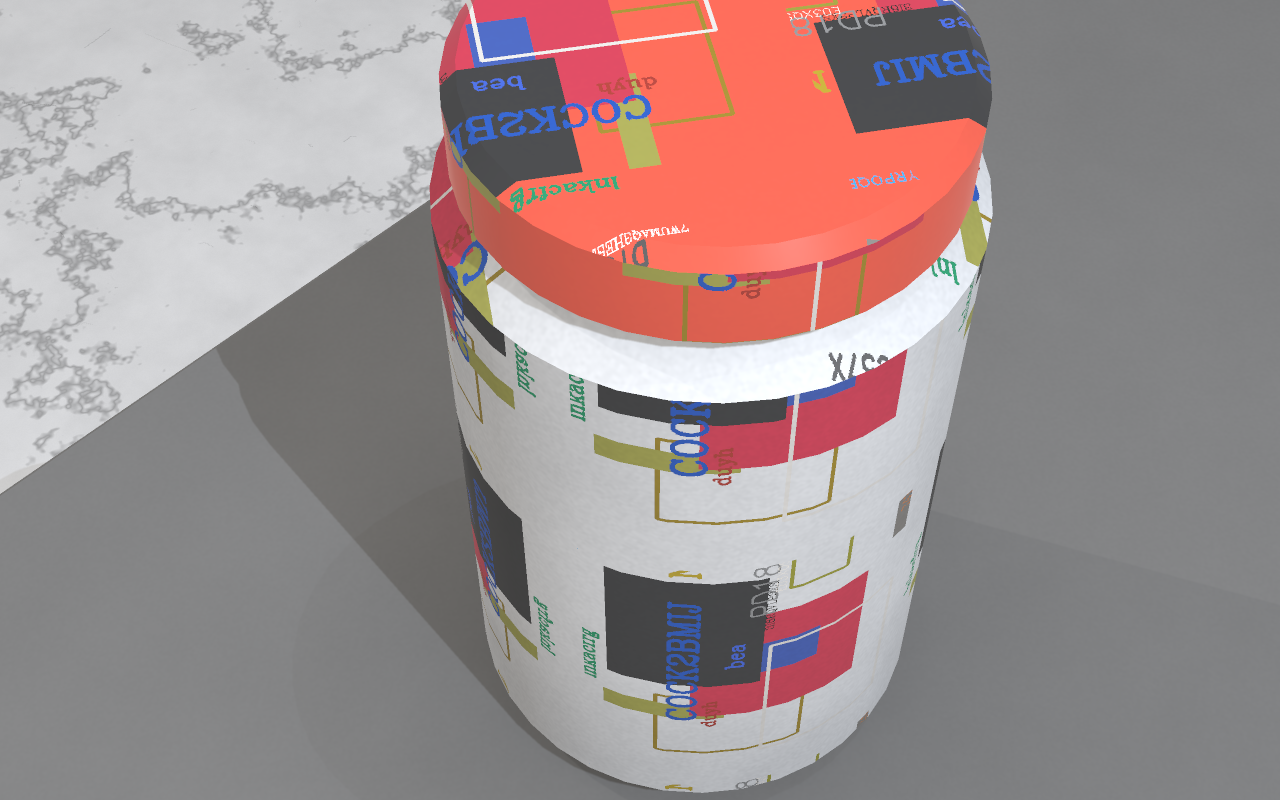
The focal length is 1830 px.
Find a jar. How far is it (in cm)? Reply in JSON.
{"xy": [705, 357], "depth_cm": 20.0}
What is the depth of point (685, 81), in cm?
20.3
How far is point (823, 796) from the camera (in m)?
0.282
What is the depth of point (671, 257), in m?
0.188
